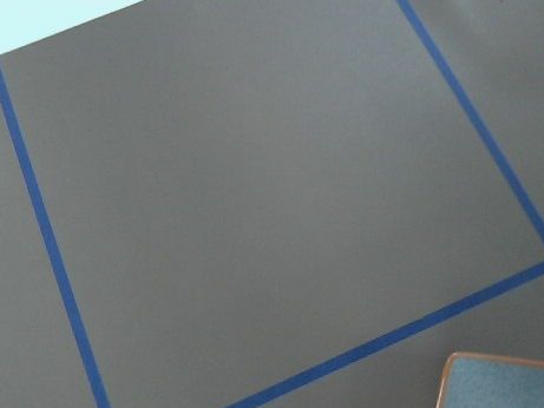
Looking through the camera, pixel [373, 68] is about 21.5 in away.
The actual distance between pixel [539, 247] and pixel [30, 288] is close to 17.6 in.
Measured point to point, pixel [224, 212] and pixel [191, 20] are 8.2 in apart.
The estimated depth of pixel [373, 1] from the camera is 22.5 in.
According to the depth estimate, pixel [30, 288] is 18.5 in from the camera.
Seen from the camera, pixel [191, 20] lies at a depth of 22.1 in.
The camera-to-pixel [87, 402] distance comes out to 17.2 in.
